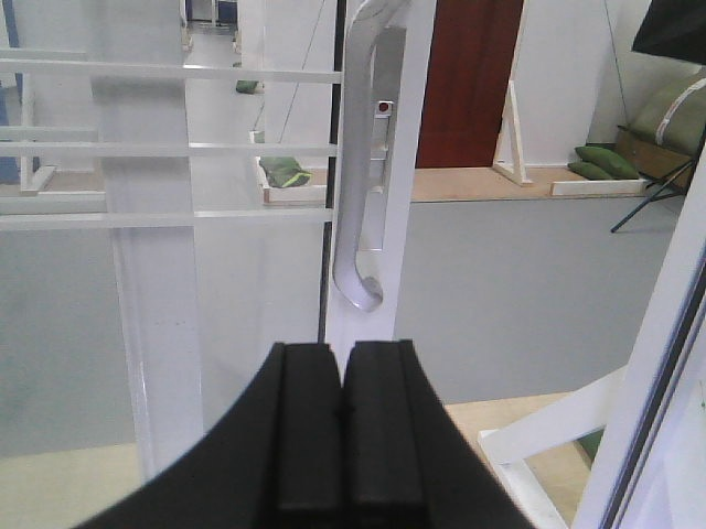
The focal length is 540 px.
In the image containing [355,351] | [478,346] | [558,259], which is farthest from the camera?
[558,259]

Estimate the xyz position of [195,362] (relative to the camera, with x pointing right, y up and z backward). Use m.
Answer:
(-0.154, -0.128, -0.586)

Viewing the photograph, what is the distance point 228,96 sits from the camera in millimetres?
474

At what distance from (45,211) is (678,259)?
2.426 feet

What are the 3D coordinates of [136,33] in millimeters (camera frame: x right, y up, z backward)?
(-164, 169, -441)

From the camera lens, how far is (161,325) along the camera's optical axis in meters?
0.55

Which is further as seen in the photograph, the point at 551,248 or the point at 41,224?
the point at 551,248

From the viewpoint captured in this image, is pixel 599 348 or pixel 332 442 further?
pixel 599 348

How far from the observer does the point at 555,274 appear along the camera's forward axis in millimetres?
2221

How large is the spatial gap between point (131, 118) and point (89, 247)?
0.421 feet

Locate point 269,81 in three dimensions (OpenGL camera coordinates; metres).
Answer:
(-0.061, 0.140, -0.471)

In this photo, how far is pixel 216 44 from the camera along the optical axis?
0.47 m

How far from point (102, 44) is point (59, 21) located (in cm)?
3.4

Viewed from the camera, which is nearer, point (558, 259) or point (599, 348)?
point (599, 348)

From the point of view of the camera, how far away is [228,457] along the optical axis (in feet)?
0.26

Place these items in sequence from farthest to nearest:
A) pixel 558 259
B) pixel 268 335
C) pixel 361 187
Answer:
pixel 558 259, pixel 268 335, pixel 361 187

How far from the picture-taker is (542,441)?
3.679 feet

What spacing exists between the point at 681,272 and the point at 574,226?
6.863ft

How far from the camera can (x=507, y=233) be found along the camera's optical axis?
2556 millimetres

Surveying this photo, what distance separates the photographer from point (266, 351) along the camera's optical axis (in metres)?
0.60

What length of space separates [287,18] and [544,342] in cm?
159.8

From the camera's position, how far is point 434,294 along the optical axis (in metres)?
2.01

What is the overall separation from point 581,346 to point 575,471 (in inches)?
21.65
